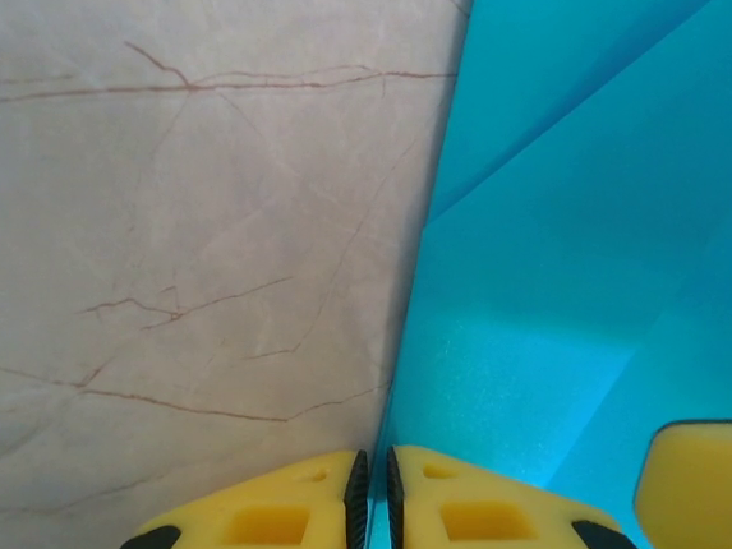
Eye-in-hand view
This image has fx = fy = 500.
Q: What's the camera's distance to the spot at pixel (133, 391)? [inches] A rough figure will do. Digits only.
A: 3
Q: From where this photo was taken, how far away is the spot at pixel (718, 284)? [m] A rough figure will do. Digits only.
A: 0.11
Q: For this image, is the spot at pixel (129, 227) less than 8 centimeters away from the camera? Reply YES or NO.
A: YES
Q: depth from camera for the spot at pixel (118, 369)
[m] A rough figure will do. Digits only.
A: 0.06
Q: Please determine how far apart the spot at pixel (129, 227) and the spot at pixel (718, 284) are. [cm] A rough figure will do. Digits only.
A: 12
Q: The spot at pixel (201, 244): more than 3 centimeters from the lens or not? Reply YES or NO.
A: YES
